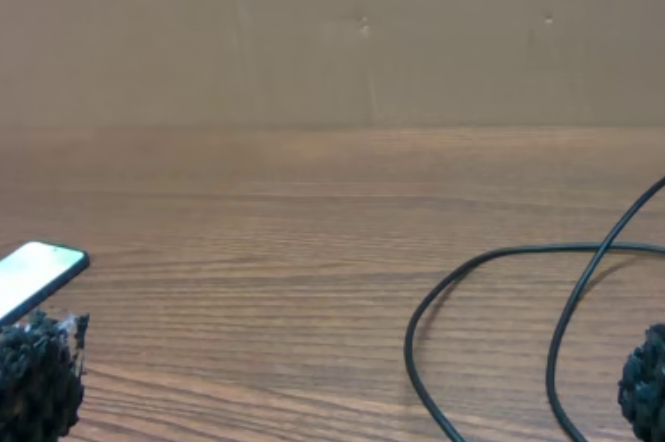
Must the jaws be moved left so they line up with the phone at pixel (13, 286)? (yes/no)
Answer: Yes.
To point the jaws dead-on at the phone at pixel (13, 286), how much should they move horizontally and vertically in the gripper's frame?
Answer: Go 272 millimetres to the left and 206 millimetres down.
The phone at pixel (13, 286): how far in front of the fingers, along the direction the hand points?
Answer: Roughly 275 millimetres ahead of the tips.
